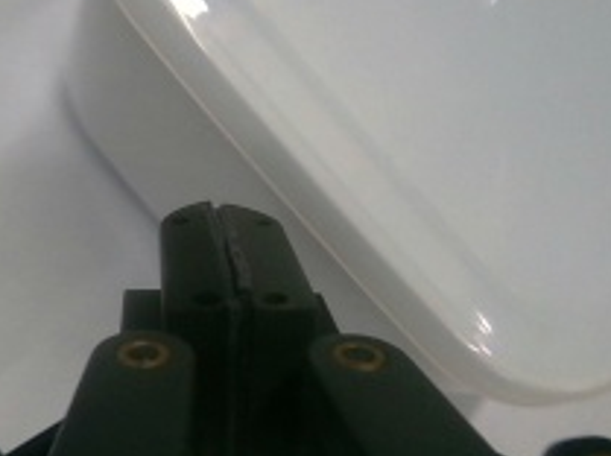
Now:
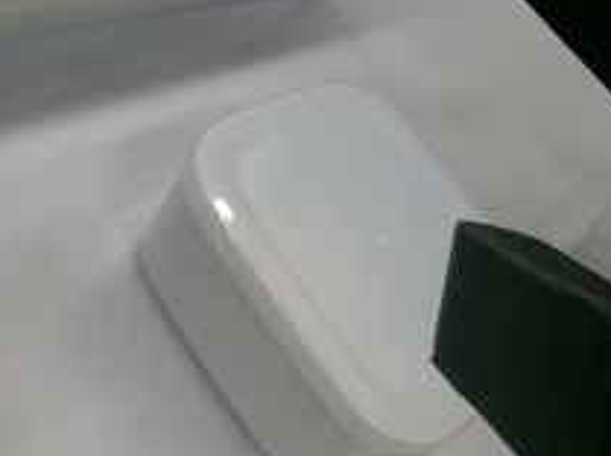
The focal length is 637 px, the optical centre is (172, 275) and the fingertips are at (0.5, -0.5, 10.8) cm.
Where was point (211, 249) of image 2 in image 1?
[162, 67]
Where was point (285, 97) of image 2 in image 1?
out of view
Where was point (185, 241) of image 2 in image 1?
[124, 58]
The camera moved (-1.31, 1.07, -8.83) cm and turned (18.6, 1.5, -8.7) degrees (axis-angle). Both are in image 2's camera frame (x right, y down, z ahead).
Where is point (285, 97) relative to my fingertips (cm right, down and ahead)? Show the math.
In image 1: out of view, so can't triangulate
Depth by eye ≈ 22.8 cm
Right of the camera = (x - centre x) · depth / focal length = (285 - 172) · 22.8 / 637 = 4.0 cm
Down from the camera = (y - centre y) · depth / focal length = (97 - 275) · 22.8 / 637 = -6.4 cm
Offset = (right, down, depth) - fingertips = (4.0, -6.4, 22.8) - (0.5, -0.5, 10.8) = (3.5, -5.9, 12.0) cm
Between the fingers? no
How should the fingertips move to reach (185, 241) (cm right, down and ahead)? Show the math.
In image 1: (124, 58)
Lens distortion: small
Corrected for the turn = (124, 58) rotated by (-18.6, -1.5, 8.7) degrees = (127, 266)
Shift in x = 127 - 185 = -58 px
Pixels from centre = 127 - 172 = -45 px
Depth = (focal length · move right - pixels from centre · move ahead) / shift = (637 · (-1.31) - (-45) · (-8.83)) / (-58) = (-834.47 - 397.35) / (-58) = -1231.82 / (-58) = 21.2 cm
Right of the camera = (x - centre x) · depth / focal length = (185 - 172) · 21.2 / 637 = 0.4 cm
Down from the camera = (y - centre y) · depth / focal length = (241 - 275) · 21.2 / 637 = -1.1 cm
Offset = (right, down, depth) - fingertips = (0.4, -1.1, 21.2) - (0.5, -0.5, 10.8) = (-0.1, -0.6, 10.4) cm
Between the fingers? no
